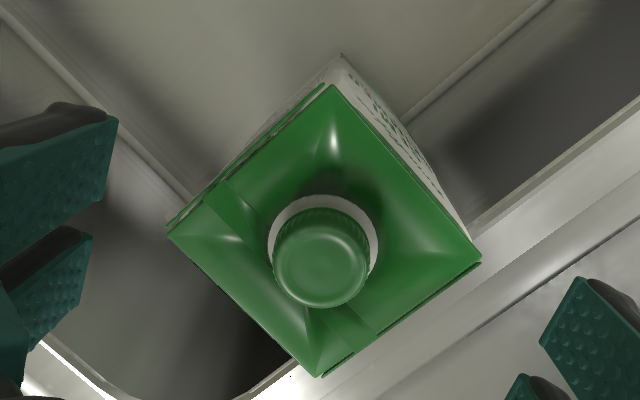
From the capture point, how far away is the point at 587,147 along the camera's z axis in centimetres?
18.7

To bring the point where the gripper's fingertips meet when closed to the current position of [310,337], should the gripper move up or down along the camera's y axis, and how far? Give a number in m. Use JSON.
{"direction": "down", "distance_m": 0.021}

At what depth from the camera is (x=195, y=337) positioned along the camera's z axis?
11.12 inches

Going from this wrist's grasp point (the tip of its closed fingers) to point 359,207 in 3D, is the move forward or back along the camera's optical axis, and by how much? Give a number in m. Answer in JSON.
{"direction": "forward", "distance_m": 0.018}

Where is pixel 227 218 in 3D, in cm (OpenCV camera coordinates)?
(-2.7, 0.5, 14.8)

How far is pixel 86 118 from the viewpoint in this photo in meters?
0.104

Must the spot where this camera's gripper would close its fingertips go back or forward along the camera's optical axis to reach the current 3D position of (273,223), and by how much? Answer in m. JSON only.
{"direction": "forward", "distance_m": 0.020}

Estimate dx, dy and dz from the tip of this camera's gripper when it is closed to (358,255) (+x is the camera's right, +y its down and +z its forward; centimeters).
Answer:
(1.0, -0.7, 0.7)

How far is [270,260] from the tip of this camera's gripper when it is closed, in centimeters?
2.9

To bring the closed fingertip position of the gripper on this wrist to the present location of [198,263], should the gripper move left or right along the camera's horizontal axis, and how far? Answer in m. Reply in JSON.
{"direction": "left", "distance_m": 0.037}

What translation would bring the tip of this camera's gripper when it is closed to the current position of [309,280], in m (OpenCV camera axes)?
(-0.003, 0.000, 0.010)

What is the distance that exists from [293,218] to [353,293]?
2.6 cm

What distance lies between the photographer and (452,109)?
12.32 inches

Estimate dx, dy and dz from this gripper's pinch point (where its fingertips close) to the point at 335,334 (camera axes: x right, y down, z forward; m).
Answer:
(0.004, 0.020, 0.032)

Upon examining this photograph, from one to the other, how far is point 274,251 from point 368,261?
0.025 metres

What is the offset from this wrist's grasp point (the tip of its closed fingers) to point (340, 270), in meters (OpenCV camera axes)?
(0.005, -0.003, 0.009)

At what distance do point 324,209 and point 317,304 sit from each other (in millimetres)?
26

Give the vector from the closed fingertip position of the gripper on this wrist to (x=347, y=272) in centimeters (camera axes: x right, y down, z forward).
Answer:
(0.7, -0.3, 0.9)

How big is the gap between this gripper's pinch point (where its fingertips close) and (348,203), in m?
0.028

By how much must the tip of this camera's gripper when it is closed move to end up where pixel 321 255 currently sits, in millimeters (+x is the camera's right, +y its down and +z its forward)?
(0, -7, 8)
